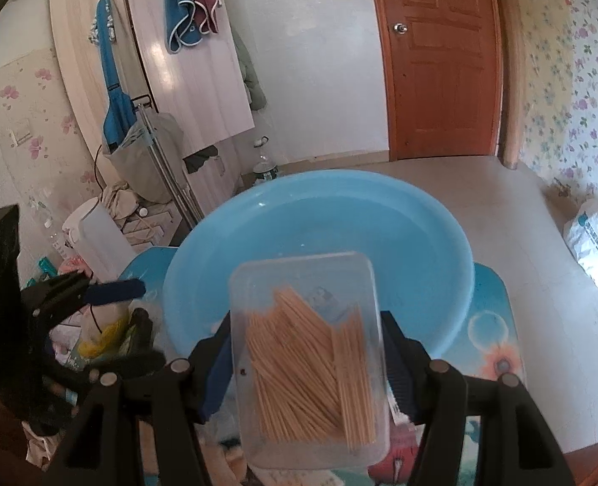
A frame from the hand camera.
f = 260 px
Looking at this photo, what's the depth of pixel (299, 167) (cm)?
Close to 162.9 centimetres.
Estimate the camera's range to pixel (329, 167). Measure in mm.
Approximately 1628 millimetres.
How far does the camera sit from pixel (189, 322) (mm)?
Maybe 179 millimetres.
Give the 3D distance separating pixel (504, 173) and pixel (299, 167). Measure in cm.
Straight line: 140.1 centimetres.
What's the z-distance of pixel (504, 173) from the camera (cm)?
It's roughly 129.0 centimetres from the lens.
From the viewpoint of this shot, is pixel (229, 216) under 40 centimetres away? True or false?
true
